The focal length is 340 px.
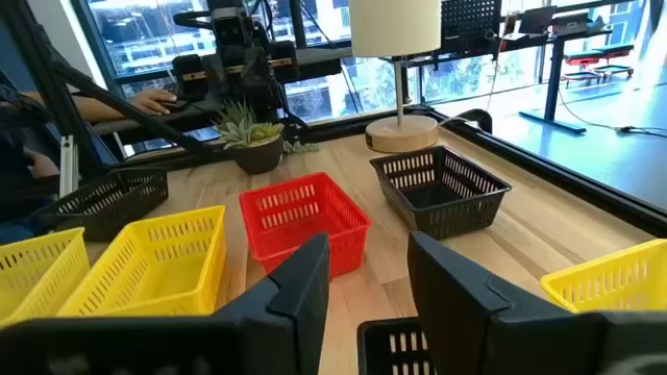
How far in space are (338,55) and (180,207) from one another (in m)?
0.760

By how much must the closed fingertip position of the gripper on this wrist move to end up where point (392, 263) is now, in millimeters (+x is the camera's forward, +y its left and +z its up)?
(246, -47, -59)

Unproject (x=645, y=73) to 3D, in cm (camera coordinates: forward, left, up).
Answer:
(333.5, -306.5, 115.4)

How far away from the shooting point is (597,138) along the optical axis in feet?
8.886

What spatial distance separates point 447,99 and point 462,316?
12.092ft

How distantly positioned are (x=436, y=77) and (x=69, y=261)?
11.385 ft

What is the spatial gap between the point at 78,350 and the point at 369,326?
0.652 ft

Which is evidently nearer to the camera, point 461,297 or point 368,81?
point 461,297

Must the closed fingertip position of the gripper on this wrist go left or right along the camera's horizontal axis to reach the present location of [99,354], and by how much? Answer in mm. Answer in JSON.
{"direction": "left", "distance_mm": 36}

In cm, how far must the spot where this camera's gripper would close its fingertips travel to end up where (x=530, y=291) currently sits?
25.9

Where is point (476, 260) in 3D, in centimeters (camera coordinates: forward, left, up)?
(34.3, -14.2, -7.3)

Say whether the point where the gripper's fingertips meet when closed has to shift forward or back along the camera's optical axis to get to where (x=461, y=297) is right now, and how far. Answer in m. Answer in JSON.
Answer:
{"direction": "back", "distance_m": 0.040}

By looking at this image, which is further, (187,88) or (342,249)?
(187,88)

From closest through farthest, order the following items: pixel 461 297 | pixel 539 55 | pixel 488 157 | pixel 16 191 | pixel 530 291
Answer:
1. pixel 461 297
2. pixel 530 291
3. pixel 488 157
4. pixel 16 191
5. pixel 539 55

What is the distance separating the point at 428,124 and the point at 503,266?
14.96 inches

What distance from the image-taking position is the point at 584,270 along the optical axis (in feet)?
0.758

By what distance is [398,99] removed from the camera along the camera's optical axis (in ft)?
2.193

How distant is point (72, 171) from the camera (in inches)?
23.95

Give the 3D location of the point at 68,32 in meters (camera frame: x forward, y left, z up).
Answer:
(2.627, 2.118, 1.229)

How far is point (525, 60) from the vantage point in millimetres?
3427

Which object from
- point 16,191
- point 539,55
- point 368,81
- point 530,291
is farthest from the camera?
point 539,55

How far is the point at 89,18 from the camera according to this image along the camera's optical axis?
110.62 inches

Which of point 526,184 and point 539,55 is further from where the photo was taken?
point 539,55

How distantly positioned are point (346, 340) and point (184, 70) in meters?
0.450

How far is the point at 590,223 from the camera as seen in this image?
0.373 meters

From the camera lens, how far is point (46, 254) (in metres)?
0.383

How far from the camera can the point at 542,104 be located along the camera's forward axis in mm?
3539
